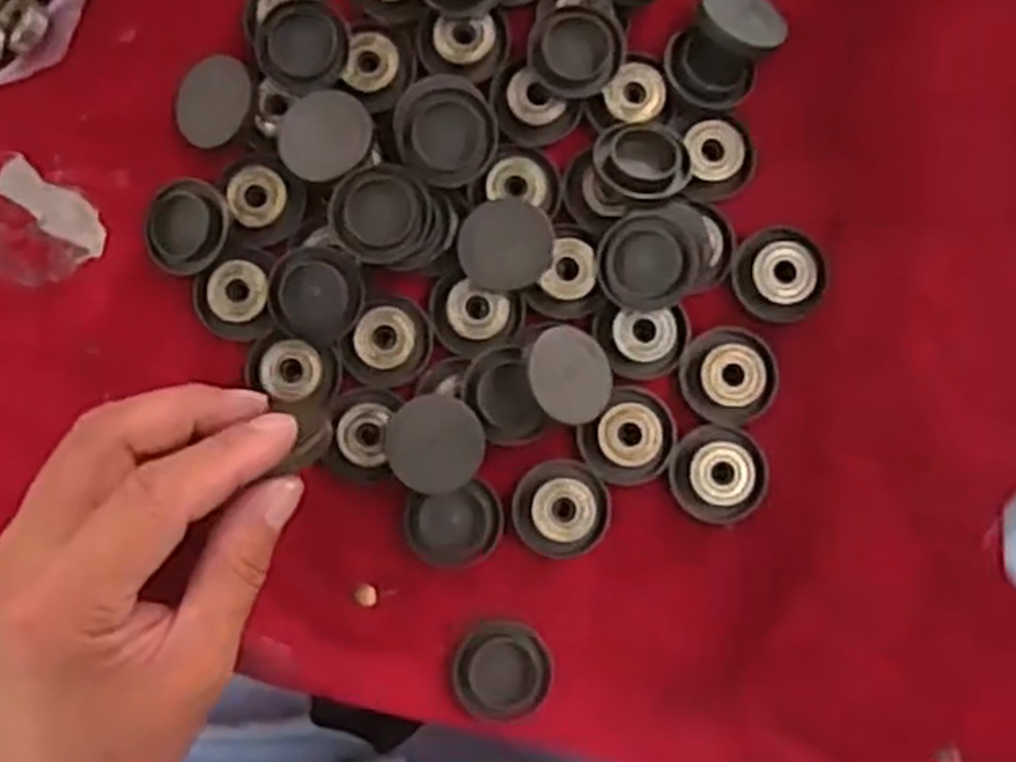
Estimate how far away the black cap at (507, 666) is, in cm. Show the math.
Edges: (449, 672), (552, 672)
True size: about 3.5 cm
Size in pixels = 552 - 449 = 103 px
Focal length: about 1040 px
Distance = focal length * true size / size in pixels = 1040 * 3.5 / 103 = 35.3 cm
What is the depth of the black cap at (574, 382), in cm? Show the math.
Edges: (569, 326), (569, 427)
True size: about 3.4 cm
Size in pixels = 427 - 326 = 101 px
Distance = focal length * true size / size in pixels = 1040 * 3.4 / 101 = 35.0 cm
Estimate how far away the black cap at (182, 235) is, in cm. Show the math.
Edges: (187, 180), (187, 278)
True size: about 3.5 cm
Size in pixels = 278 - 180 = 98 px
Distance = focal length * true size / size in pixels = 1040 * 3.5 / 98 = 37.1 cm
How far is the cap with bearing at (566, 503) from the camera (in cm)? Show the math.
Edges: (510, 509), (609, 509)
True size: about 3.4 cm
Size in pixels = 609 - 510 = 99 px
Distance = focal length * true size / size in pixels = 1040 * 3.4 / 99 = 35.7 cm
